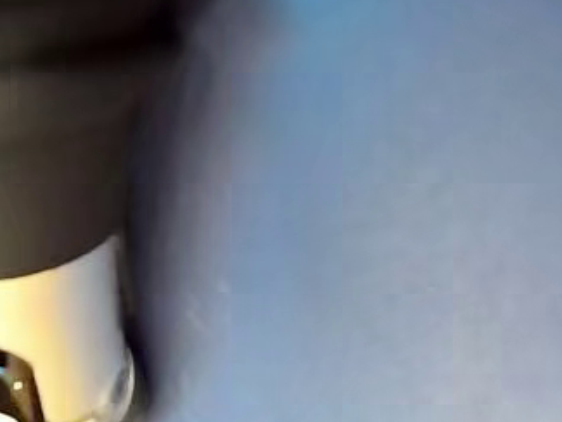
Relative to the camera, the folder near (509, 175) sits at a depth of 74 millimetres.
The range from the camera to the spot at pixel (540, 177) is 73 millimetres.
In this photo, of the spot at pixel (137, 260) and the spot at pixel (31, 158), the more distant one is the spot at pixel (137, 260).
